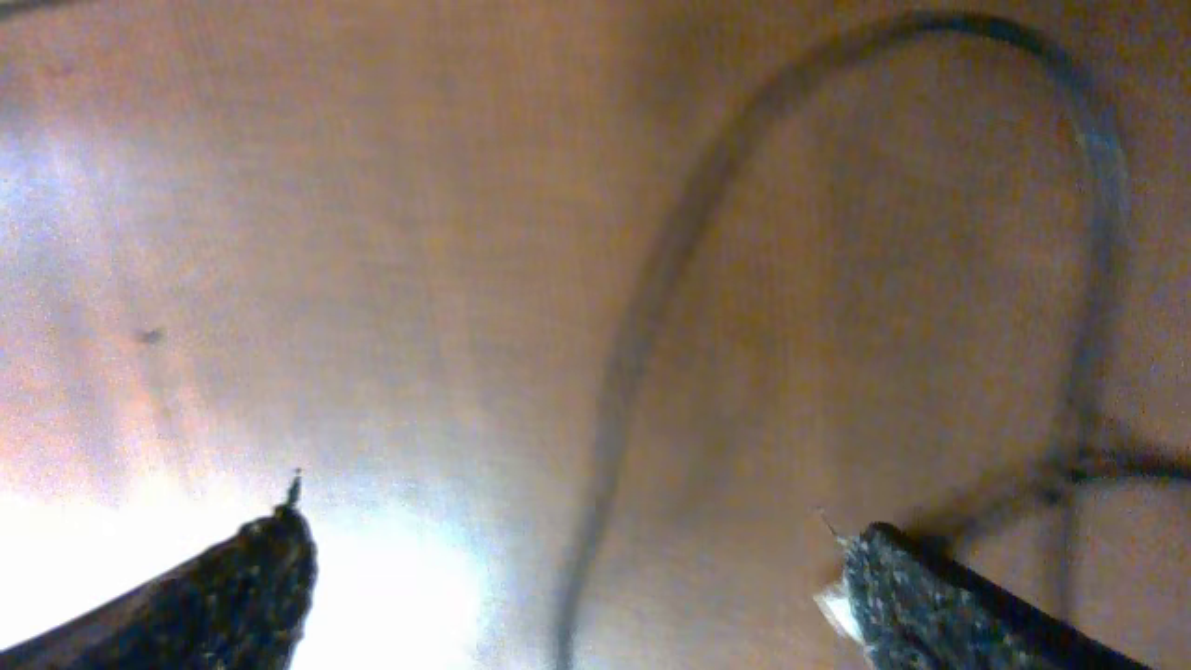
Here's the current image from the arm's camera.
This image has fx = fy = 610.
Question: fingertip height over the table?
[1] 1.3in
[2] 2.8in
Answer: [2]

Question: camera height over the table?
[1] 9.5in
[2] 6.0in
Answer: [2]

